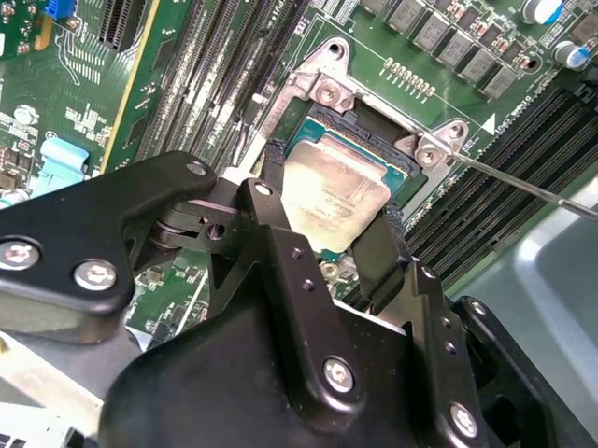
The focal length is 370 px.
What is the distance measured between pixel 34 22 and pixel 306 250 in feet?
0.366

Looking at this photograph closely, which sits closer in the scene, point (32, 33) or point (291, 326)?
point (291, 326)

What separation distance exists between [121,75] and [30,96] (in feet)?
0.128

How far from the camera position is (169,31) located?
11.3 cm

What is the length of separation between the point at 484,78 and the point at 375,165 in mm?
48

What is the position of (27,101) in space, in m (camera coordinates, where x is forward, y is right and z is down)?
(0.143, -0.106, -0.047)

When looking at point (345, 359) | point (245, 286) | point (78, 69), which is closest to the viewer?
point (345, 359)

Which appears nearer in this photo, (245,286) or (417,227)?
(245,286)

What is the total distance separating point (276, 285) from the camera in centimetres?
7.5

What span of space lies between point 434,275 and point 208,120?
0.099 metres

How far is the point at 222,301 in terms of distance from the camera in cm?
9.6

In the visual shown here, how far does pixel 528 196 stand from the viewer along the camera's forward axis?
15.6 centimetres

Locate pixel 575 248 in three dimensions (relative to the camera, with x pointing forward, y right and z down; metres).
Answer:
(0.152, 0.115, 0.011)

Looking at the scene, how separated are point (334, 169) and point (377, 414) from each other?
9.0cm

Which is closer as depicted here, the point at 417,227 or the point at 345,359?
the point at 345,359

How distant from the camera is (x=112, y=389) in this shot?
5.4cm

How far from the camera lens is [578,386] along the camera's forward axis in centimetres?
12.6

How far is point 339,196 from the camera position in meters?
0.145

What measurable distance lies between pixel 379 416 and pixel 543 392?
51 millimetres

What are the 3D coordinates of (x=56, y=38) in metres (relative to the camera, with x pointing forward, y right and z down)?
(0.130, -0.086, -0.065)

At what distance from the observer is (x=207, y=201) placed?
0.340 feet

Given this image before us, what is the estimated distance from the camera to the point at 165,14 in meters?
0.103

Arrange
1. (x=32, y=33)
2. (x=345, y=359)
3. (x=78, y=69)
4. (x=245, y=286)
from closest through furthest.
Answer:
(x=345, y=359)
(x=245, y=286)
(x=32, y=33)
(x=78, y=69)
